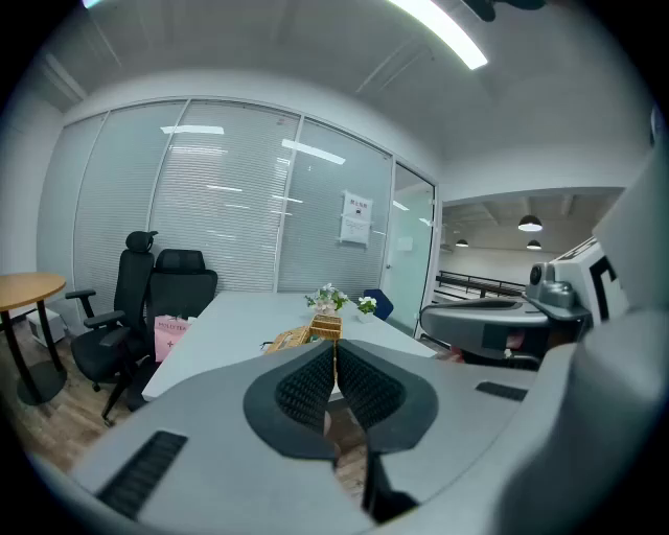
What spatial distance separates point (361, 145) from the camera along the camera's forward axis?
145.2cm

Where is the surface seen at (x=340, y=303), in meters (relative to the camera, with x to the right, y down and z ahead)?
(0.035, 0.197, 0.788)

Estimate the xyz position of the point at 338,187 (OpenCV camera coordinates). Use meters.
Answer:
(0.045, -0.733, 1.398)

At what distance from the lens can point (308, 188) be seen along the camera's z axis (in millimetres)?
1289

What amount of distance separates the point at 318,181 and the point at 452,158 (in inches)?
95.86

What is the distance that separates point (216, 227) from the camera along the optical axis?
3.311 feet

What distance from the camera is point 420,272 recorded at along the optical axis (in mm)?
2169

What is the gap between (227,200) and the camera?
1019 millimetres

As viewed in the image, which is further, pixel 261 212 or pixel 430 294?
pixel 430 294

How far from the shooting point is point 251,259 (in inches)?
45.05

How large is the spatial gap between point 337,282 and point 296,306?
0.573 meters

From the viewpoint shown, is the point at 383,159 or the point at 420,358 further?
the point at 383,159

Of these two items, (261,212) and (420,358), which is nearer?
(420,358)

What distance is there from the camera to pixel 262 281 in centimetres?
119.6

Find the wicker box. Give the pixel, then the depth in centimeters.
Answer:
(313, 332), 57.7 centimeters

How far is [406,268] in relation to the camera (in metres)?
2.037

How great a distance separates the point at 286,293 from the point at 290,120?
1582 millimetres

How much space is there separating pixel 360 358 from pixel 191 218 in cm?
141.9
